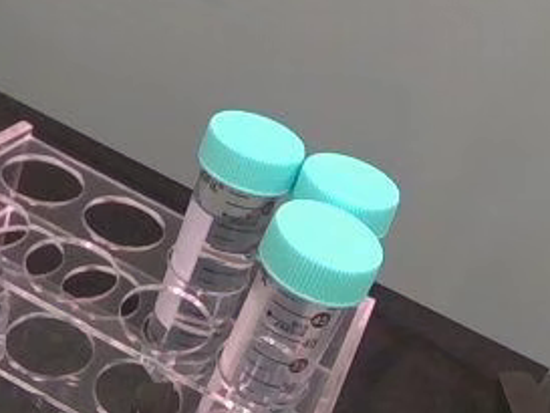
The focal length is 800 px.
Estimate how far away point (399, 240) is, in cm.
81.6
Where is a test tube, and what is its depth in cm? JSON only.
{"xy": [248, 154], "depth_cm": 24.5}
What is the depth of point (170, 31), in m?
0.805
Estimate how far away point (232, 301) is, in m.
0.270
